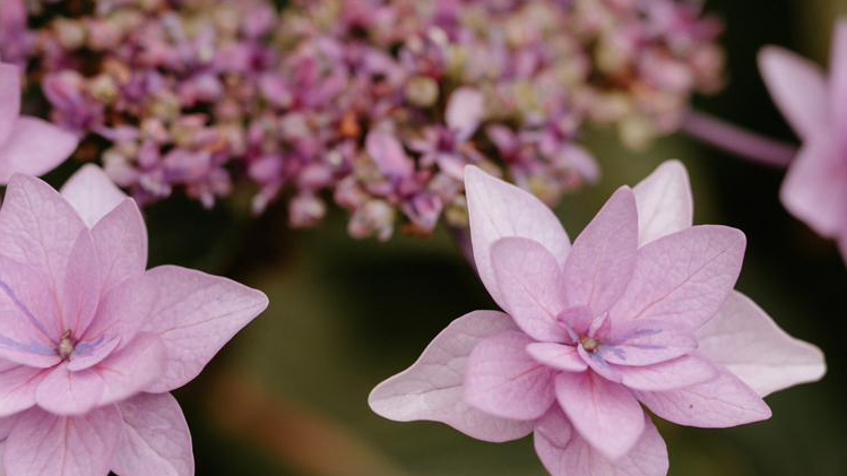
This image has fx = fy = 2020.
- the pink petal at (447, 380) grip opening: 0.01 metres
